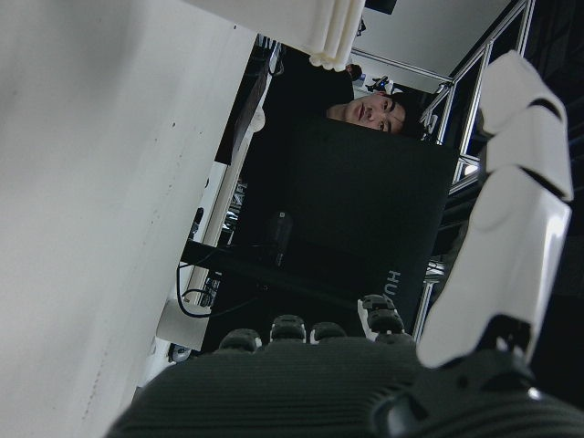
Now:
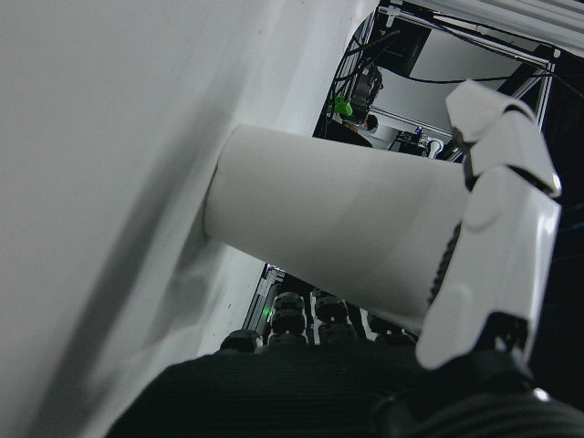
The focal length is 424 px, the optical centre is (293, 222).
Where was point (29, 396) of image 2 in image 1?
out of view
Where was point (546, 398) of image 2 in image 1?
on the gripper
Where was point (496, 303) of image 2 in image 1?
moved
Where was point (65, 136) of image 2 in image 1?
out of view
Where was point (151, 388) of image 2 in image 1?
on the gripper
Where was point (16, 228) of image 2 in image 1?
out of view
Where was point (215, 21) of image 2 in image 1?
out of view
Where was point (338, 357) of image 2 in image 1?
on the gripper
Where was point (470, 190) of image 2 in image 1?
on the gripper
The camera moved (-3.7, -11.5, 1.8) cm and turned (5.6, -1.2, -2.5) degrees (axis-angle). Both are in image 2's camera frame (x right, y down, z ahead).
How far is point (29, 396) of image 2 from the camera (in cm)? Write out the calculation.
In image 1: out of view, so can't triangulate
Depth by eye ≈ 9.0 cm
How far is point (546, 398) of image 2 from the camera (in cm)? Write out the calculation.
In image 1: it moves with the camera, so can't triangulate
Depth by eye ≈ 7.5 cm
